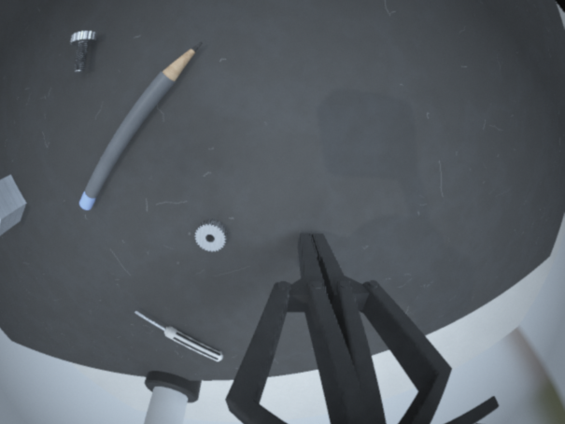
1. What left/right and up/down correction puts the marker dead ahead of the jaws (centimeters)?
10.7 cm left, 8.0 cm up.
2. What left/right and up/down correction puts the cube dead ahead of the jaws (centimeters)?
27.7 cm left, 3.8 cm up.
3. What left/right and up/down correction puts the gear dead ahead of the jaws (centimeters)?
6.7 cm left, 0.0 cm up.
